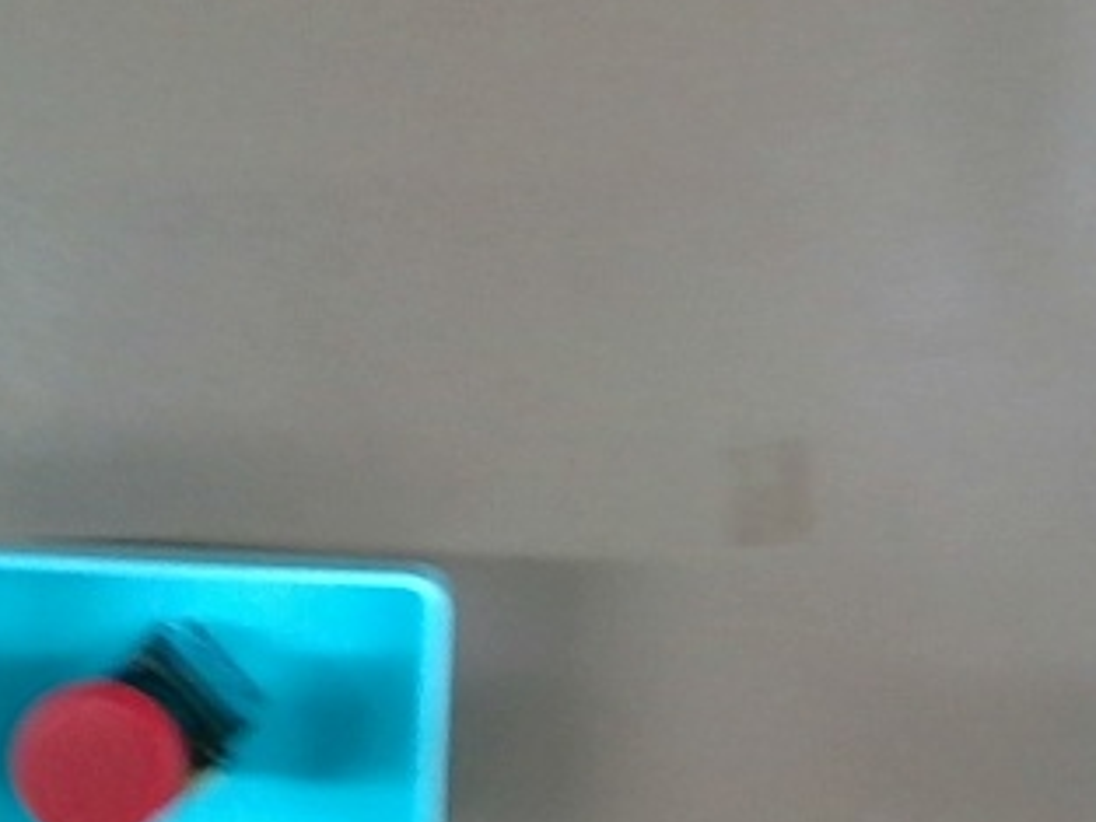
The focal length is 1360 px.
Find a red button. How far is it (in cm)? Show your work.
Position in the image: (96, 760)
Edges: (36, 820), (155, 701)
Size in pixels = sqrt((155 - 36)^2 + (820 - 701)^2) = 168 px
Actual size ≈ 3.8 cm
Distance from the camera = focal length * actual size / size in pixels = 1360 * 3.8 / 168 = 30.8 cm
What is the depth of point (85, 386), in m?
0.38
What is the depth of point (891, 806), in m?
0.40
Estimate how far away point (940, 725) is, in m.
0.40
